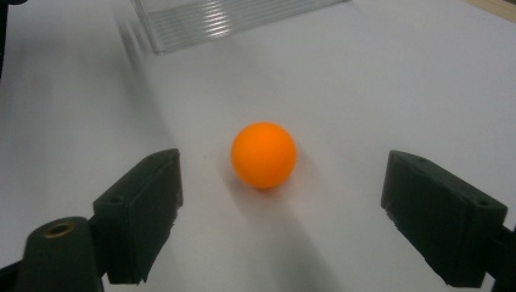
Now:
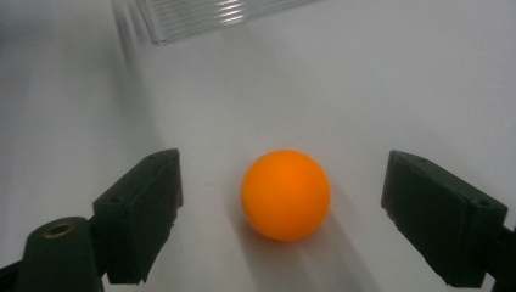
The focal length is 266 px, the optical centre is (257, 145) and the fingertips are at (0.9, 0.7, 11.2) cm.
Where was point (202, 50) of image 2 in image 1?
[196, 58]
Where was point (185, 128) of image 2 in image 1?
[188, 125]
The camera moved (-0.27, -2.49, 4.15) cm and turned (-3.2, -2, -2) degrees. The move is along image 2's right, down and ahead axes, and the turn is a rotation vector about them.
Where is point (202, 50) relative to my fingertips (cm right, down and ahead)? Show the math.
In image 1: (196, 58)
Lens distortion: small
With the camera's turn undone = (196, 58) rotated by (3.2, 2, 2) degrees = (208, 40)
Shift in y = 40 − 50 = -10 px
Pixels from centre = 40 − 145 = -105 px
Depth = (focal length × move down − pixels from centre × move ahead) / shift = (266 × (-2.49) − (-105) × 4.15) / (-10) = (-662.34 − (-435.75)) / (-10) = -226.59 / (-10) = 22.7 cm
Right of the camera = (x − centre x) × depth / focal length = (202 − 257) × 22.7 / 266 = -4.7 cm
Down from the camera = (y − centre y) × depth / focal length = (50 − 145) × 22.7 / 266 = -8.1 cm
From the fingertips = (right, down, depth) − fingertips = (-4.7, -8.1, 22.7) − (0.9, 0.7, 11.2) = (-5.6, -8.8, 11.5) cm
Between the fingers? no
